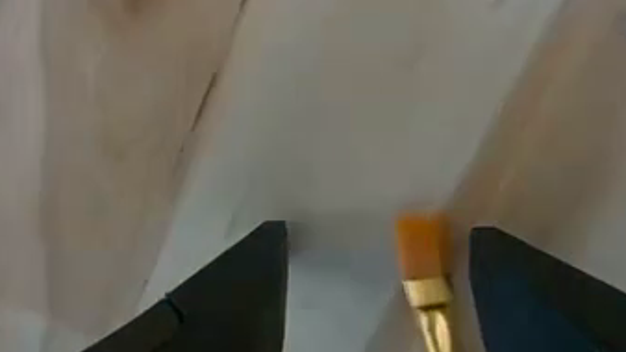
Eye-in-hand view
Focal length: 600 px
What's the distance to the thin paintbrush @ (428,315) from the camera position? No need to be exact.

11 cm

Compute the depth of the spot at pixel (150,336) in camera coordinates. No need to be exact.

7 cm

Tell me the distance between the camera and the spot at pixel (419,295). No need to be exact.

11 cm

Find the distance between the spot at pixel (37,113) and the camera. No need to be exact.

11 cm

